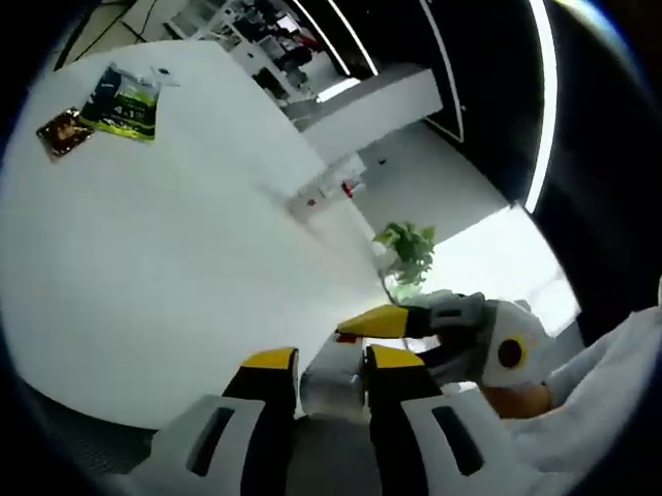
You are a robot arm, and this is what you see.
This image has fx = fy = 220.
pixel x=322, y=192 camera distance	439 mm.
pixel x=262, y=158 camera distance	459 mm.
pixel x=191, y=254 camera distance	187 mm.
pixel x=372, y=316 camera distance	138 mm.
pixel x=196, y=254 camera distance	192 mm.
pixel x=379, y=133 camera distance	2804 mm.
